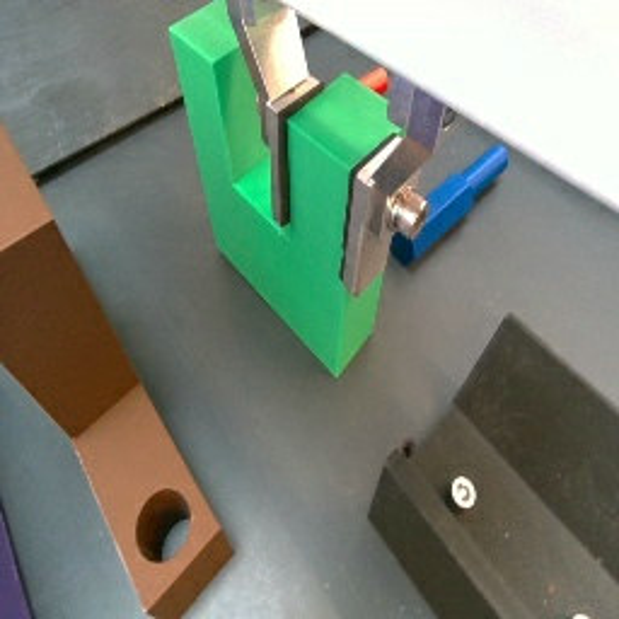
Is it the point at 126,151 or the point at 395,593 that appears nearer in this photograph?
the point at 395,593

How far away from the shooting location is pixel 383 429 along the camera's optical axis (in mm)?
181

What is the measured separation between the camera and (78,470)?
17.4 cm

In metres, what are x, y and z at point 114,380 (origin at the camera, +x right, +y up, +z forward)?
(-0.074, -0.020, 0.149)

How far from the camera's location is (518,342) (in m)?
0.16

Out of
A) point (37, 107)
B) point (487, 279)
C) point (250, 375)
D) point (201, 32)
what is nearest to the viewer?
point (201, 32)

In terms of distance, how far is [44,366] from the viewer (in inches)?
4.90

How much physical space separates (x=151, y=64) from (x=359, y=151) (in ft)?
0.81

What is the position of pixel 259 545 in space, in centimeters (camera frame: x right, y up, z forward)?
(-1.8, -7.3, 15.8)

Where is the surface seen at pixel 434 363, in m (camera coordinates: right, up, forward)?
(0.069, -0.020, 0.197)

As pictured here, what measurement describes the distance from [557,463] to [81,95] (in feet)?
1.10

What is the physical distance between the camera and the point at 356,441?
178mm

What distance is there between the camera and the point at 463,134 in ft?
0.95

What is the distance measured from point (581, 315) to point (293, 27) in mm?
192

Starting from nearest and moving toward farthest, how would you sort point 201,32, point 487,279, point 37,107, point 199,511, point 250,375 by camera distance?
point 199,511 → point 201,32 → point 250,375 → point 487,279 → point 37,107

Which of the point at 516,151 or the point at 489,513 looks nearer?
the point at 489,513

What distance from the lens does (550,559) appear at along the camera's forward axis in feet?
0.48

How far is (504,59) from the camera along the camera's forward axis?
6.4 centimetres

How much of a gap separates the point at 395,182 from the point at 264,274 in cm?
10.6

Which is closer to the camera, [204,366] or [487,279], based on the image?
[204,366]

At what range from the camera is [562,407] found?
0.15 meters

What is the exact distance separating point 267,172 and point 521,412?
14.3cm

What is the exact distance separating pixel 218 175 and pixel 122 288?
0.08 m
